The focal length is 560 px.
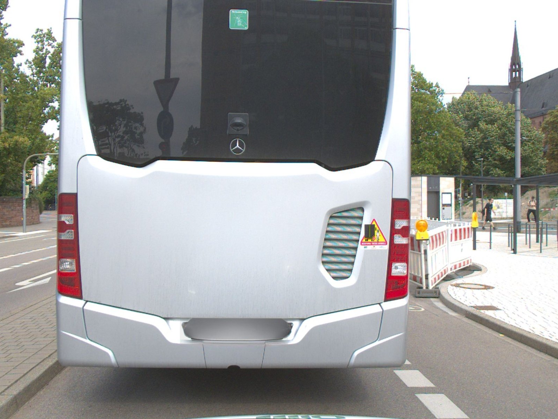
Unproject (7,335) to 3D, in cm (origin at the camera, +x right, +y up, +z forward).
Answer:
(-300, -132, 617)

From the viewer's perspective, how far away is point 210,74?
12.5ft

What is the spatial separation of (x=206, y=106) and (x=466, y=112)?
264 feet

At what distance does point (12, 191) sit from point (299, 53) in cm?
5315

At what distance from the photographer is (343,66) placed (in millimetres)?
3804

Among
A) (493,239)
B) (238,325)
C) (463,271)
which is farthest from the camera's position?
(493,239)

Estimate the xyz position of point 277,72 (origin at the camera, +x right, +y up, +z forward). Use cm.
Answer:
(-1, 87, 377)

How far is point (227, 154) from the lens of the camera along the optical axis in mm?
3806

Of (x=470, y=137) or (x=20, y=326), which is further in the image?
(x=470, y=137)

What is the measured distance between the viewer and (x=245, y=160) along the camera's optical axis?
12.7 ft

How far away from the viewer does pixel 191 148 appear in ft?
12.4

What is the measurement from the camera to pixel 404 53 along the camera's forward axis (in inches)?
154

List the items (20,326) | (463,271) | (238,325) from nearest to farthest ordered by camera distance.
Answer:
(238,325), (20,326), (463,271)

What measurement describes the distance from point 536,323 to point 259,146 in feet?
16.7

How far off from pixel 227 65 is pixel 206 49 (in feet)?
0.60

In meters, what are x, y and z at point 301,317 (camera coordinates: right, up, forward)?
(0.15, -0.69, 3.78)

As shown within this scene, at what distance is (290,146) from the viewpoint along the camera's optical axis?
3783 mm

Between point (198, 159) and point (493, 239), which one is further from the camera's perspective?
point (493, 239)

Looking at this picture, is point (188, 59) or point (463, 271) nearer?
point (188, 59)

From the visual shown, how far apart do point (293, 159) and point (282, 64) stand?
2.02 feet

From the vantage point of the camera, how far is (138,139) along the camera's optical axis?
12.4ft

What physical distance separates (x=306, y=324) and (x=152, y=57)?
1991 millimetres

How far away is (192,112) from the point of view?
3.76 m
